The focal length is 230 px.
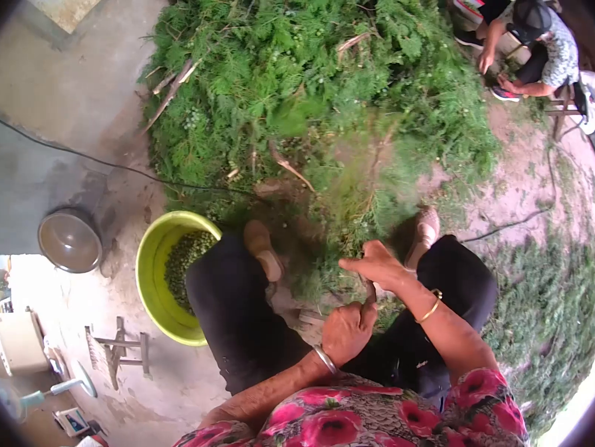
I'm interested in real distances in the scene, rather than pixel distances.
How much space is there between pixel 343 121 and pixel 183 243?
31.11 inches

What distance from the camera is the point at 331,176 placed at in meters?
0.796

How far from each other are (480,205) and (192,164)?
115.0 cm

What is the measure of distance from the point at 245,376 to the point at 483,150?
41.89 inches

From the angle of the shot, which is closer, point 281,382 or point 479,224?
point 281,382

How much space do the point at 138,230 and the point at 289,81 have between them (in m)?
0.958

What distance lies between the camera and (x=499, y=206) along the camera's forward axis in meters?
0.662

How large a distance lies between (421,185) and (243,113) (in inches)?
26.03

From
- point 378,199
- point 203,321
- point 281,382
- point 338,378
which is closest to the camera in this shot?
point 281,382

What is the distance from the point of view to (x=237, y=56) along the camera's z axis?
21.84 inches

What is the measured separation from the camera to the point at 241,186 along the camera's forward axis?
0.854m

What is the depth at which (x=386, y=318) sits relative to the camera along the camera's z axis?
2.306 feet

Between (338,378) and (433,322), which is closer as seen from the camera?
(433,322)

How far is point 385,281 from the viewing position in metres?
0.339

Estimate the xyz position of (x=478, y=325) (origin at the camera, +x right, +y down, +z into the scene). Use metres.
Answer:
(0.328, 0.190, 0.288)

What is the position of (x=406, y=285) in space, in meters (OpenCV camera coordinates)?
(0.166, 0.096, 0.314)

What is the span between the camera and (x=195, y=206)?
86.0cm

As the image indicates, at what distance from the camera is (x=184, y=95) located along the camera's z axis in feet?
2.288

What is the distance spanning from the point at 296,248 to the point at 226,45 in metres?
0.722

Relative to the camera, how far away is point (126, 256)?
3.104ft

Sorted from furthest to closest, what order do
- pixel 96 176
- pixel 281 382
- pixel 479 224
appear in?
pixel 96 176
pixel 479 224
pixel 281 382

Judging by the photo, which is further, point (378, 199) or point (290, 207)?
point (290, 207)

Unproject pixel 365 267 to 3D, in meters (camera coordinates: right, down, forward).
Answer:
(0.113, 0.073, 0.364)
